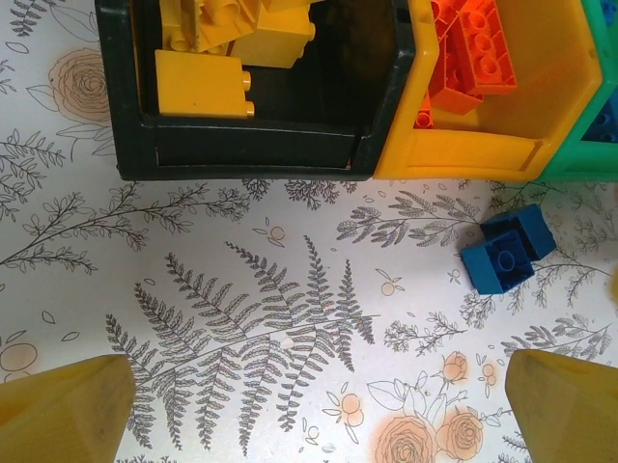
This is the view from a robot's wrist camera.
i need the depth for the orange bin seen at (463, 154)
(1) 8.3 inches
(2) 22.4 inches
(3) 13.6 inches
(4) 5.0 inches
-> 1
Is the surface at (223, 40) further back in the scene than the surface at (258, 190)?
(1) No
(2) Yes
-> 1
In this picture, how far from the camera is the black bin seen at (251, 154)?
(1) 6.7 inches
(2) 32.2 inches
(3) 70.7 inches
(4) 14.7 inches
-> 1
